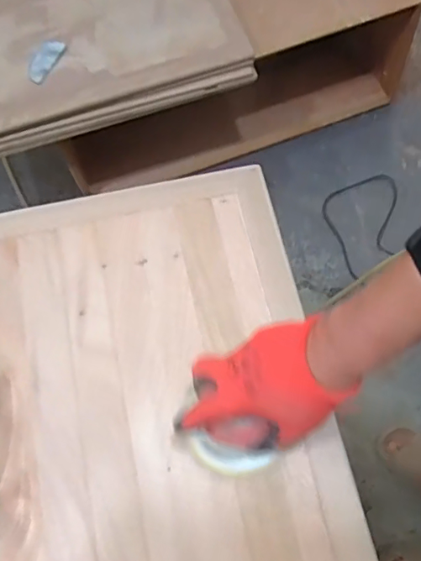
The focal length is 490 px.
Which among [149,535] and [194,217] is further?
[194,217]

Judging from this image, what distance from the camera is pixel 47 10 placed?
1310mm

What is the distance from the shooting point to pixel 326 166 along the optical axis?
1511mm

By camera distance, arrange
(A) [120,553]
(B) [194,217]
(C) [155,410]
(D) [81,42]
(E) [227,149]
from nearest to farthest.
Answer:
1. (A) [120,553]
2. (C) [155,410]
3. (B) [194,217]
4. (D) [81,42]
5. (E) [227,149]

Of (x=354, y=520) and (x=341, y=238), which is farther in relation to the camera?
(x=341, y=238)

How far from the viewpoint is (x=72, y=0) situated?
4.266 ft

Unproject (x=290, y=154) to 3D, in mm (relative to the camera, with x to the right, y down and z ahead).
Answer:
(249, -376, 1553)

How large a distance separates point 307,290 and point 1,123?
32.90 inches

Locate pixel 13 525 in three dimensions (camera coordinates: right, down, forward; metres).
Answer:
(-0.196, 0.244, 0.468)

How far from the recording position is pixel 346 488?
46.9 cm

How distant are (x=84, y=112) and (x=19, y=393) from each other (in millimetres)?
832

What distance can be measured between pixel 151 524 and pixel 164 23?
110.7 centimetres

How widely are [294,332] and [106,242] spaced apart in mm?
294

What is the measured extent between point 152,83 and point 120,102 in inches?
3.38

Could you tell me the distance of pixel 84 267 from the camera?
598 mm

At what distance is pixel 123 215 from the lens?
0.629 m

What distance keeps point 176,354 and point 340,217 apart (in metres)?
1.035

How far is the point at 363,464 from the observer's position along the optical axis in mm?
1107

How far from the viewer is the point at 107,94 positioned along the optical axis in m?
1.177

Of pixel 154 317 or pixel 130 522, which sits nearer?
pixel 130 522

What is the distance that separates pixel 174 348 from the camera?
54.6cm

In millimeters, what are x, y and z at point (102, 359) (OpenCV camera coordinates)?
(-119, 91, 545)

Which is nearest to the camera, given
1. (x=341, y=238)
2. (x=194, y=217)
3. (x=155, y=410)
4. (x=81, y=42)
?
(x=155, y=410)
